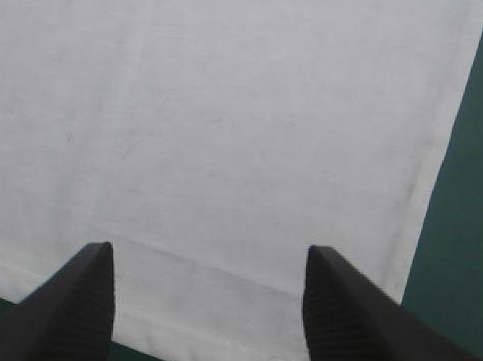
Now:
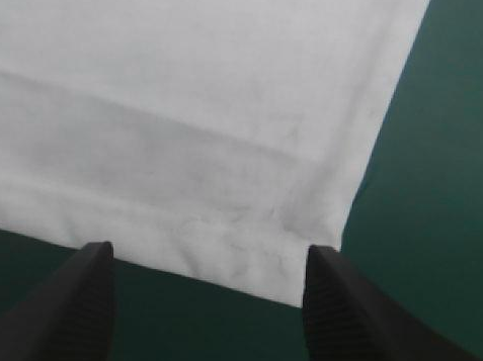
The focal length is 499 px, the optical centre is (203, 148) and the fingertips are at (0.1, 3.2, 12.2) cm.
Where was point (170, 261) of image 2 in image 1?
out of view
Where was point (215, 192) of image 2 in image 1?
[290, 338]
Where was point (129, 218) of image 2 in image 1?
[232, 354]
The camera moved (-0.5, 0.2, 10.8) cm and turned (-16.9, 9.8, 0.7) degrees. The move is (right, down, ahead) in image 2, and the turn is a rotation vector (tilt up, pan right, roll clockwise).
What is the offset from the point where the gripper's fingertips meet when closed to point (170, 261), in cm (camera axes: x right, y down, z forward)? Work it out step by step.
Match in image 1: out of view, so can't triangulate
Depth ≈ 17.8 cm
Right of the camera = (x − centre x) × depth / focal length = (170 − 203) × 17.8 / 499 = -1.2 cm
Down from the camera = (y − centre y) × depth / focal length = (261 − 148) × 17.8 / 499 = 4.0 cm
Offset = (right, down, depth) − fingertips = (-1.2, 4.0, 17.8) − (0.1, 3.2, 12.2) = (-1.3, 0.8, 5.6) cm
Would the fingertips close on that exact spot? no
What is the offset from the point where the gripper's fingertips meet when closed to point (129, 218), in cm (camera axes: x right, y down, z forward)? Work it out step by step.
Match in image 1: (232, 354)
Lens distortion: small, but there's too little parallax to triangulate reliably
Depth ≈ 17.4 cm
Right of the camera = (x − centre x) × depth / focal length = (129 − 203) × 17.4 / 499 = -2.6 cm
Down from the camera = (y − centre y) × depth / focal length = (218 − 148) × 17.4 / 499 = 2.4 cm
Offset = (right, down, depth) − fingertips = (-2.6, 2.4, 17.4) − (0.1, 3.2, 12.2) = (-2.7, -0.8, 5.2) cm
Would the fingertips close on that exact spot? no
